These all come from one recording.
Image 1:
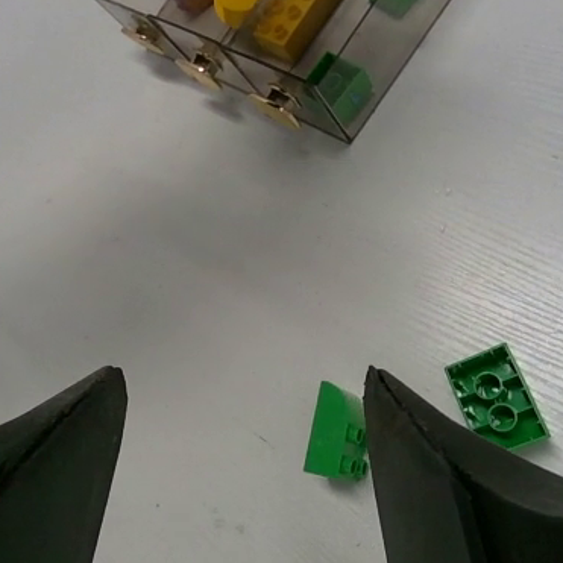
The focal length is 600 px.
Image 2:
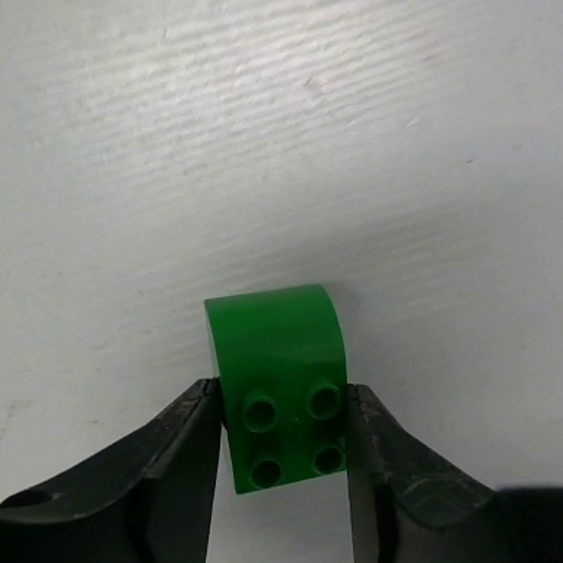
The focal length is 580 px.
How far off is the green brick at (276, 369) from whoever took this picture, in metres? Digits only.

0.139

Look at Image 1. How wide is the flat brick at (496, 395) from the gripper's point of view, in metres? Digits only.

0.031

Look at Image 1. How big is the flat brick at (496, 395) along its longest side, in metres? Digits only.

0.046

